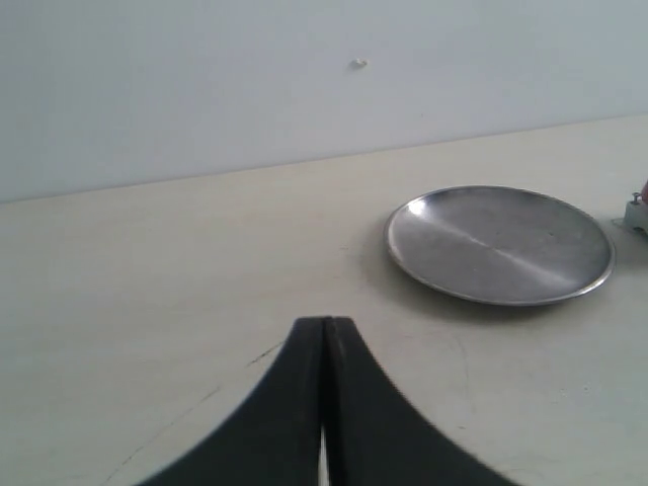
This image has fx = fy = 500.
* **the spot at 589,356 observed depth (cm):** 35
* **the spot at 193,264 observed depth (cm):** 49
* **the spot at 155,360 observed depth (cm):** 38
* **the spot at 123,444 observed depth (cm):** 32
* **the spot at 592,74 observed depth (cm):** 69
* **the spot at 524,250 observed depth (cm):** 47
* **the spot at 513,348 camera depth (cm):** 36
